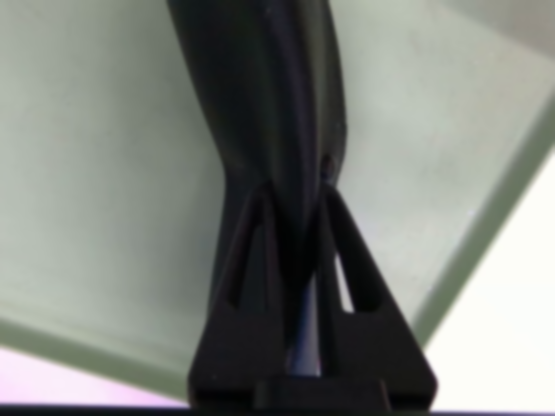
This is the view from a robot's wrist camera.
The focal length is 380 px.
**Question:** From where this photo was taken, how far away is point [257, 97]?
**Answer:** 10.7 cm

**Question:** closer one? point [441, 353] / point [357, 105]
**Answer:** Point [357, 105]

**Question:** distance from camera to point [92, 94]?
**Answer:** 15.9 cm

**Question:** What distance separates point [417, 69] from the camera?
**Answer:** 16.7 cm

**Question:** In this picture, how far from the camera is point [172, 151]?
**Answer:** 16.9 cm

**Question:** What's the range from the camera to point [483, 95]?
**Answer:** 17.2 cm

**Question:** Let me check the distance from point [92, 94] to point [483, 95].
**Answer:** 17.3 cm

